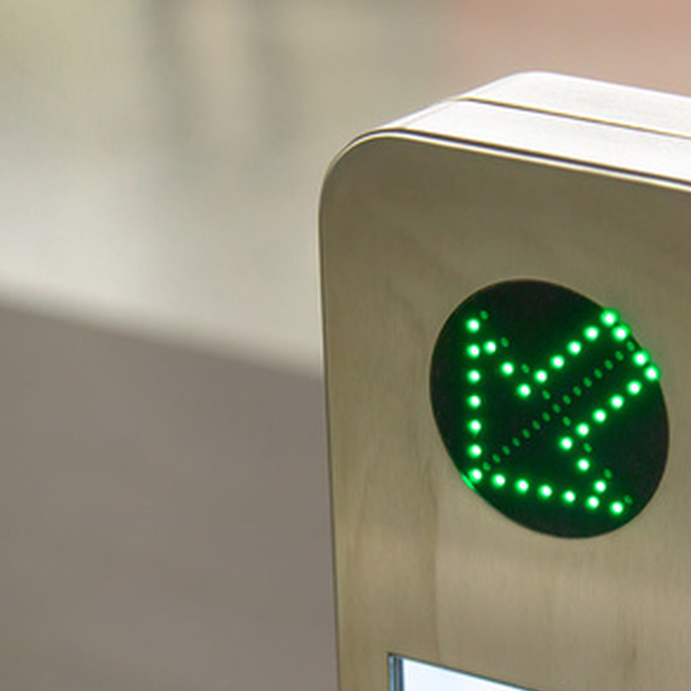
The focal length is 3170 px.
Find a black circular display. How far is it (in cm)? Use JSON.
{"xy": [550, 409], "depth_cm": 102.8}
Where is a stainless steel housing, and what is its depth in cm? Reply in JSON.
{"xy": [661, 586], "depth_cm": 101.9}
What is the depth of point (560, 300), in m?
1.009
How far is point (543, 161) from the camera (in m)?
0.993
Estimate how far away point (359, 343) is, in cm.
104.7
